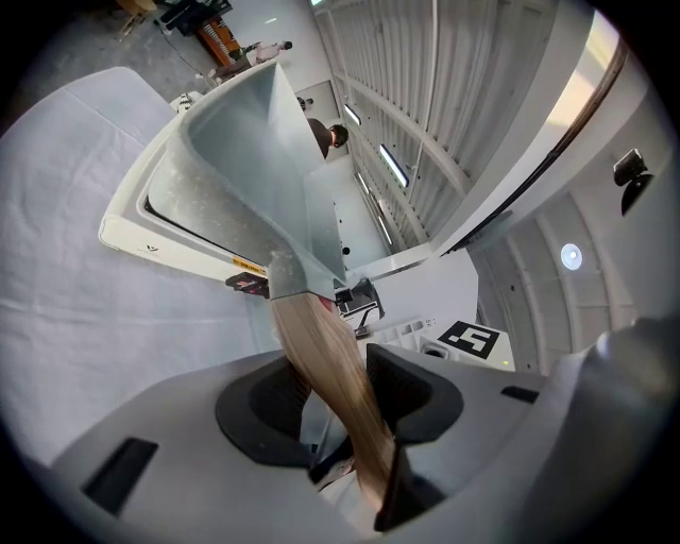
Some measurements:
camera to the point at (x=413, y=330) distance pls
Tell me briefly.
Maybe 325 cm.
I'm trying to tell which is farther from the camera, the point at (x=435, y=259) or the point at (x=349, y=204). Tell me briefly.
The more distant is the point at (x=349, y=204).
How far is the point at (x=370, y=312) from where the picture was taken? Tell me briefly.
It's roughly 247 cm from the lens.
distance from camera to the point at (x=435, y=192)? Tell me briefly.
I'd estimate 236 cm.
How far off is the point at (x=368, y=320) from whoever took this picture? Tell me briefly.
It's roughly 252 cm from the lens.
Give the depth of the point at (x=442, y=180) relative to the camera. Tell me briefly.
The depth is 202 cm.
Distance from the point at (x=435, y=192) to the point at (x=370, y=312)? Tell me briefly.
~232 cm
